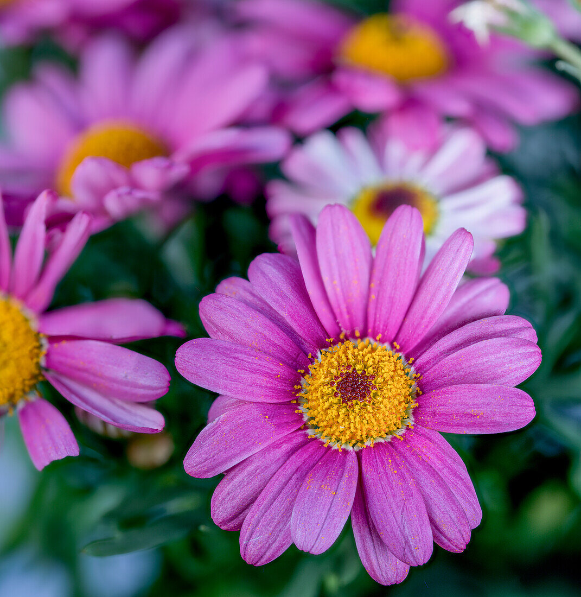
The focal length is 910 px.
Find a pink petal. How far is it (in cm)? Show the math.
Position in the image: (109, 321)
Edges: (39, 320), (182, 327)
Size in the image = sqrt((182 - 39)^2 + (327 - 320)^2) = 143 px
Actual size ≈ 1.9 cm
Distance from the camera = focal length * actual size / size in the image = 910 * 1.9 / 143 = 12.1 cm
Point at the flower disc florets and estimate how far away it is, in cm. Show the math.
Position in the image: (358, 394)
Edges: (301, 410), (417, 375)
Size in the image = sqrt((417 - 301)^2 + (410 - 375)^2) = 121 px
Actual size ≈ 1.6 cm
Distance from the camera = focal length * actual size / size in the image = 910 * 1.6 / 121 = 12.0 cm
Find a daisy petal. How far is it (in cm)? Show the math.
Position in the image: (395, 272)
Edges: (382, 340), (409, 207)
Size in the image = sqrt((409 - 382)^2 + (340 - 207)^2) = 136 px
Actual size ≈ 1.8 cm
Distance from the camera = focal length * actual size / size in the image = 910 * 1.8 / 136 = 12.0 cm
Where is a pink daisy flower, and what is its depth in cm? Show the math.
Position in the image: (354, 393)
Edges: (262, 563), (459, 229)
Size in the image = sqrt((459 - 262)^2 + (563 - 229)^2) = 388 px
Actual size ≈ 4.8 cm
Distance from the camera = focal length * actual size / size in the image = 910 * 4.8 / 388 = 11.3 cm
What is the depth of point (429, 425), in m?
0.112
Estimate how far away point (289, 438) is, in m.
0.114
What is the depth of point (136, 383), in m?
0.116
